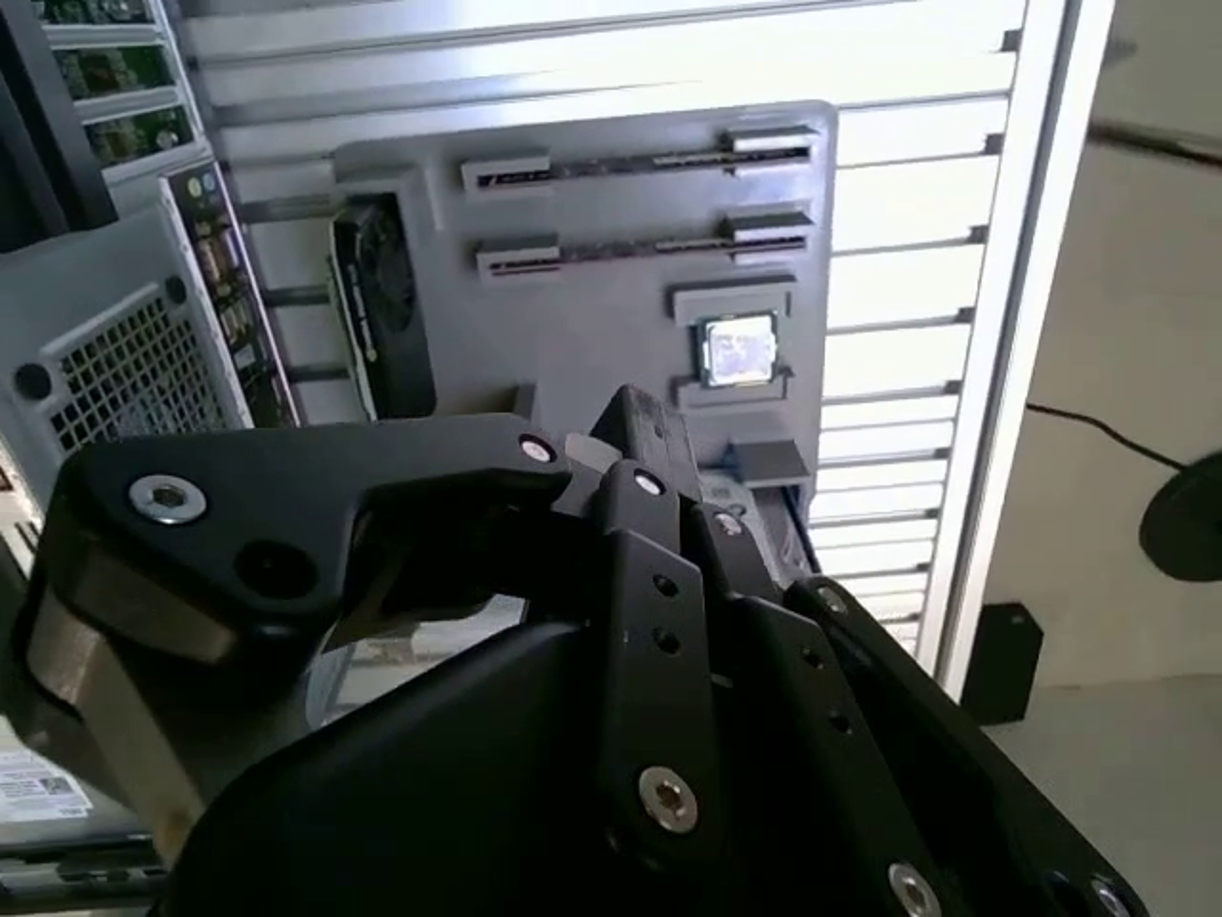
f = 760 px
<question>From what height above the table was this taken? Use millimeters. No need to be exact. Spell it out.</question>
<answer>Three hundred forty-seven millimetres.</answer>
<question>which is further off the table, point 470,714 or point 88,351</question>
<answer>Point 470,714.</answer>
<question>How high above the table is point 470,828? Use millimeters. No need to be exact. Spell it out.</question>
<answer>Three hundred nine millimetres.</answer>
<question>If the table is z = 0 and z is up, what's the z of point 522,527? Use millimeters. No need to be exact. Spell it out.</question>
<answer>Two hundred fifty-seven millimetres.</answer>
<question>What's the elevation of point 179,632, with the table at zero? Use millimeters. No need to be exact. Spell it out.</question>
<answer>Two hundred ninety-eight millimetres.</answer>
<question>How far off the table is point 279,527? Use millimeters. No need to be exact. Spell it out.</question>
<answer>Two hundred eighty-six millimetres.</answer>
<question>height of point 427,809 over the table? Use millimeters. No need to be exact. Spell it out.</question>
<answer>Three hundred eight millimetres.</answer>
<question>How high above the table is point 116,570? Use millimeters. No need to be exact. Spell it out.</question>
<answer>Two hundred ninety-five millimetres.</answer>
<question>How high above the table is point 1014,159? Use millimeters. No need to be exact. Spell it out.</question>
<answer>Zero millimetres.</answer>
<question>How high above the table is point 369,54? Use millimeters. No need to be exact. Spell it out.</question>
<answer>Zero millimetres.</answer>
